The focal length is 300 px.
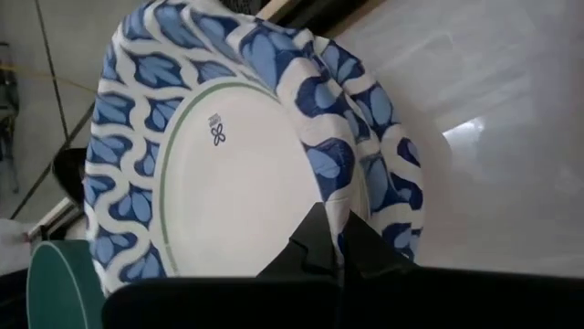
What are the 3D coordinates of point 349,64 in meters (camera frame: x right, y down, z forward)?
(0.022, -0.043, 0.125)

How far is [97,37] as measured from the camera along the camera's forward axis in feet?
7.07

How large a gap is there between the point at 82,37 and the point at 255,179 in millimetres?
2890

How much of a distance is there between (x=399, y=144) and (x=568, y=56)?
0.09 meters

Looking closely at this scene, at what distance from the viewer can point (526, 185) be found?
0.14m

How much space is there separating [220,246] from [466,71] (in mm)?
166

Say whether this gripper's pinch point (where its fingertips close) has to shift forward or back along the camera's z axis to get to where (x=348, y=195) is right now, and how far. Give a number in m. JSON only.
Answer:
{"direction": "back", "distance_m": 0.022}

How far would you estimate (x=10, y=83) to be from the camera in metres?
3.28

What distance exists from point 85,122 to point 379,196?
2735 millimetres

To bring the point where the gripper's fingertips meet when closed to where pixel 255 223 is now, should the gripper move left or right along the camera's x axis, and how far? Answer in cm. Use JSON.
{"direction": "left", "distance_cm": 3.3}

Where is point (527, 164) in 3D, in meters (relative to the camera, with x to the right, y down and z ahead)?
(0.107, -0.001, 0.135)

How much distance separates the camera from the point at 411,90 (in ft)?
0.52

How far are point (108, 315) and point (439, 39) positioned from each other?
0.17 metres

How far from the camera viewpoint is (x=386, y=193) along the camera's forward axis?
0.11 m

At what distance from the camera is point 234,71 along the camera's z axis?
5.93 inches

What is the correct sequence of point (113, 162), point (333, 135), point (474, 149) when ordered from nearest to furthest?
point (333, 135) → point (474, 149) → point (113, 162)

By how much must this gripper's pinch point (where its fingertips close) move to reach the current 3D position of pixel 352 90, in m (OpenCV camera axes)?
(0.013, -0.050, 0.013)

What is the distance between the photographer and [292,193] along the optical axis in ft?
0.48

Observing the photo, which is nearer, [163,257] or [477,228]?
[477,228]

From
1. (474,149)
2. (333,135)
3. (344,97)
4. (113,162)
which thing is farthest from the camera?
(113,162)

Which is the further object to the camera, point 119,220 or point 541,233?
point 119,220

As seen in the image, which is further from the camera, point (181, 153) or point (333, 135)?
point (181, 153)

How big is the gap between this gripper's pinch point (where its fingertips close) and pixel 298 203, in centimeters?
3.5

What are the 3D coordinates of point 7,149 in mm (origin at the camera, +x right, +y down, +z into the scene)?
(-3290, -197, 3334)

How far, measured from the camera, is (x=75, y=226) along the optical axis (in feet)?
1.33

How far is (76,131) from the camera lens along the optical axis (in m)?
2.35

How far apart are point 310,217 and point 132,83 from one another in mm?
143
